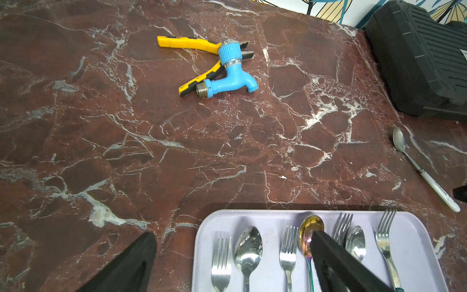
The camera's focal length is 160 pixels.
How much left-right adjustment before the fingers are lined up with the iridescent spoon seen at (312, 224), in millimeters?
right: 108 mm
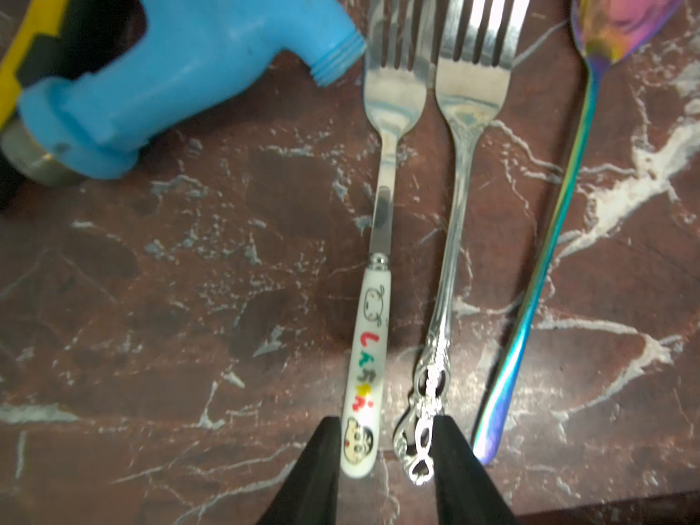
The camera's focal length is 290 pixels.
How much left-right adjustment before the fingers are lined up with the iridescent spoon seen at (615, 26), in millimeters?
right: 78 mm
